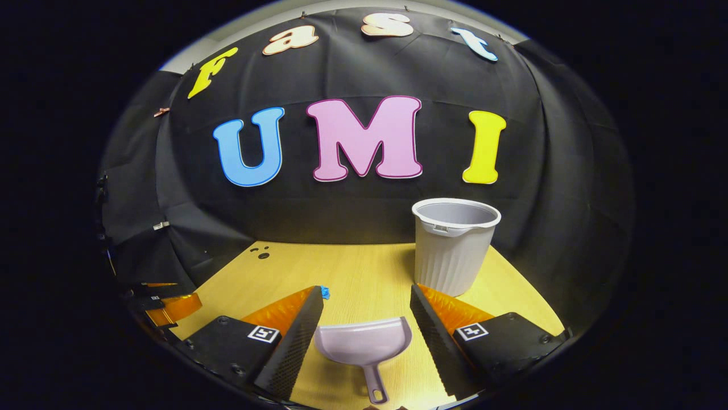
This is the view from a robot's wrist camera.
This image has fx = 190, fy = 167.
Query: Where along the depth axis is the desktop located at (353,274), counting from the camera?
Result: 0.547 m
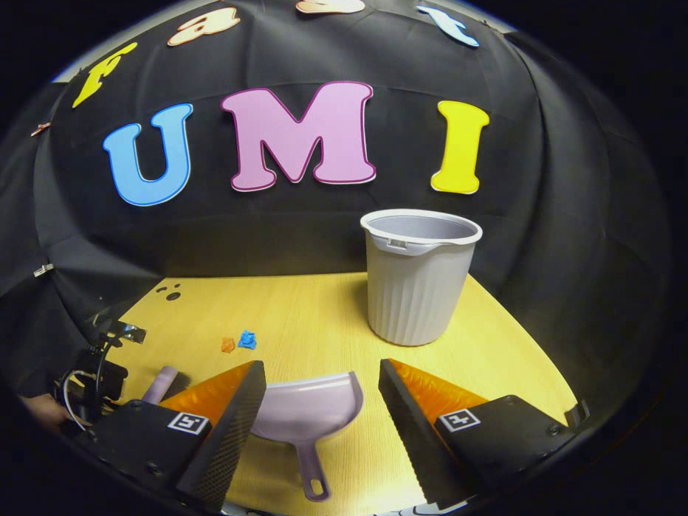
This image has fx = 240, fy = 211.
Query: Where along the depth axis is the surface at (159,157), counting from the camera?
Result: 0.437 m
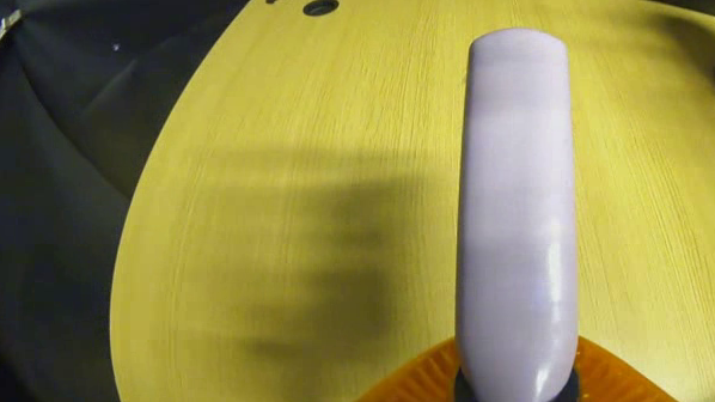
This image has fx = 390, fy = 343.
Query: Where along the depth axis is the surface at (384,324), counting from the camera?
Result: 0.279 m
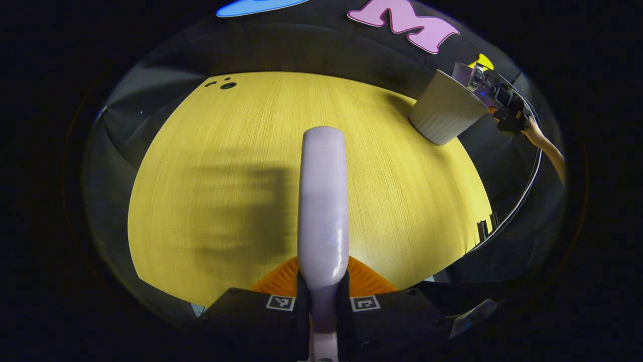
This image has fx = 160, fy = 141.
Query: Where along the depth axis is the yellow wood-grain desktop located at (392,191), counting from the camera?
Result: 0.282 m
